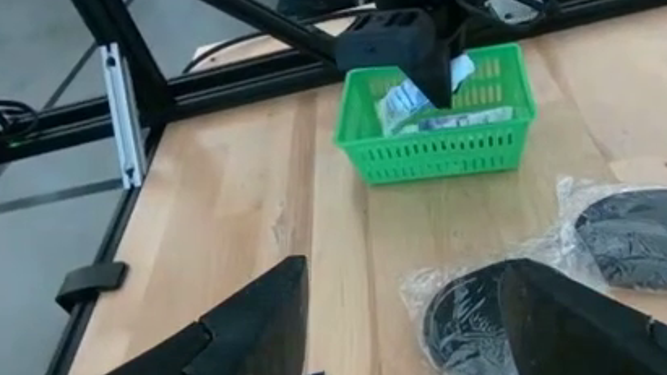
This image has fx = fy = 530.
what depth is point (343, 211) at
432 millimetres
From the camera's point of view, is point (583, 94) or point (555, 208) farther away?
Point (583, 94)
depth of point (468, 93)
471 millimetres
What's the range from the camera to point (476, 263)?
357 millimetres
Now find how far point (555, 208) is from point (476, 263).
75 millimetres
Roughly how far is point (583, 94) from point (343, 211) in the actual scene?
238 millimetres
How far would I have to move to get from point (34, 10) to point (468, 93) in a straight line?
4371 millimetres
